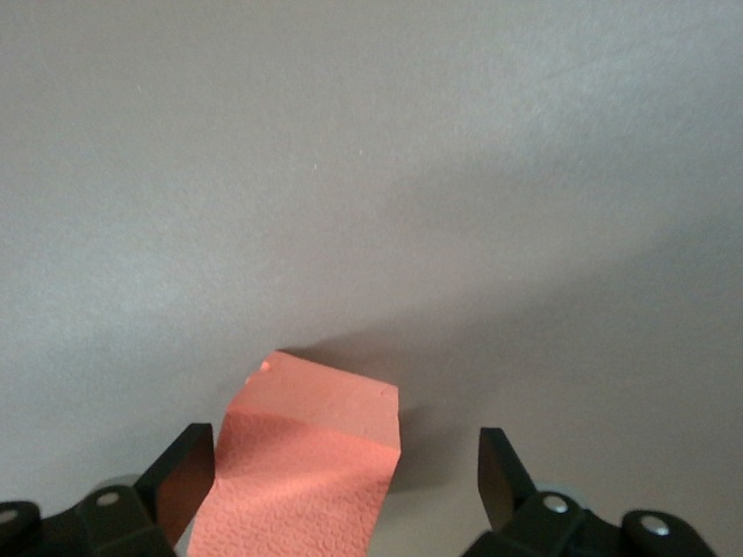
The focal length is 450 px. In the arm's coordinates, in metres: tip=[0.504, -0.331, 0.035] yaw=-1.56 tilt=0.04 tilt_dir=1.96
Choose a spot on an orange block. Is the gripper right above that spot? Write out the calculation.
Orange block: pixel (308, 465)
Spot straight below the gripper: (346, 453)
Offset right in the image ≈ -0.011 m
Offset up in the image ≈ 0.003 m
Image right, in the arm's axes = (cos(yaw), sin(yaw)) = (cos(-1.56), sin(-1.56)) = (0.011, -1.000)
Image up, in the arm's axes = (-sin(yaw), cos(yaw)) = (1.000, 0.011)
Move = offset right · image right + offset up · image up = -0.011 · (0.011, -1.000) + 0.003 · (1.000, 0.011) = (0.003, 0.011) m
Target = tip + move = (0.504, -0.331) + (0.003, 0.011) = (0.507, -0.320) m
Distance to move = √(0.003² + 0.011²) = 0.011 m
Lined up (within 0.02 m)? 0.011 < 0.02, so yes
